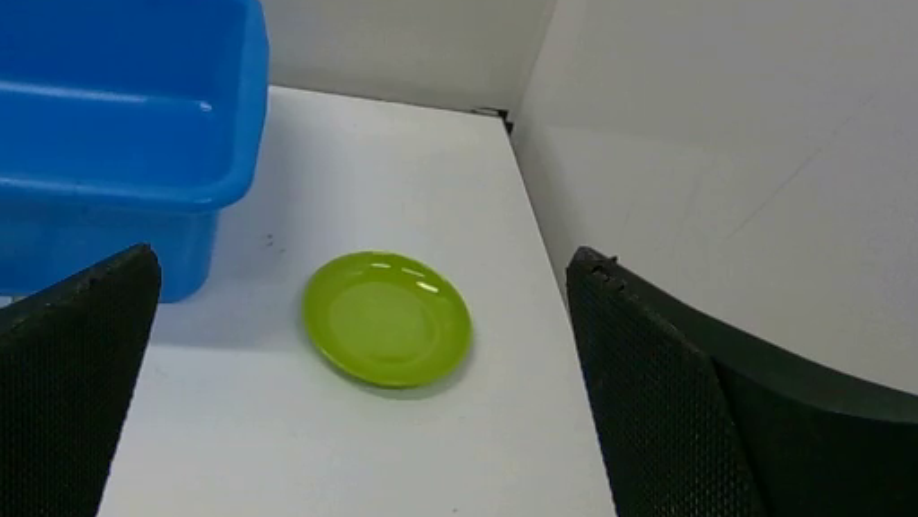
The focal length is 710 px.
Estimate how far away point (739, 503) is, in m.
0.076
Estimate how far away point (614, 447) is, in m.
0.118
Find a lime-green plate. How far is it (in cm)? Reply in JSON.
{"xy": [386, 318], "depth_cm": 62.7}
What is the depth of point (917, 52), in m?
0.364
